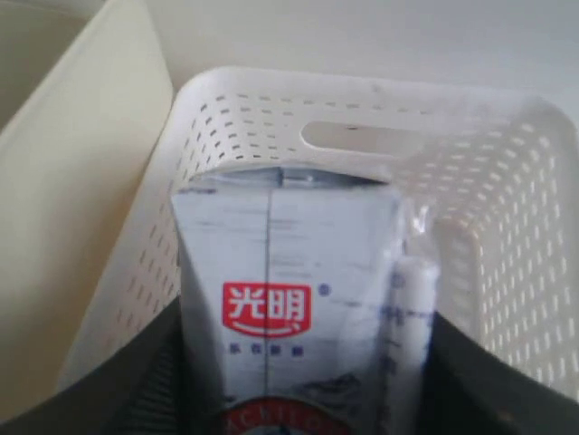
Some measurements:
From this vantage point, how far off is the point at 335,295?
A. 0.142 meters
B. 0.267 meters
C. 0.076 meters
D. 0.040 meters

C. 0.076 meters

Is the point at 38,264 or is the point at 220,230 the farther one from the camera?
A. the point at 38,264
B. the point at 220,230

A. the point at 38,264

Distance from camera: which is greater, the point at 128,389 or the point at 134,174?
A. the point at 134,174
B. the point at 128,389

A. the point at 134,174

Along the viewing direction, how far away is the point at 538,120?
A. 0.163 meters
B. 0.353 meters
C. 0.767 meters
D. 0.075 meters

A. 0.163 meters

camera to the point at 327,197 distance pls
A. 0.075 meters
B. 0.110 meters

A. 0.075 meters

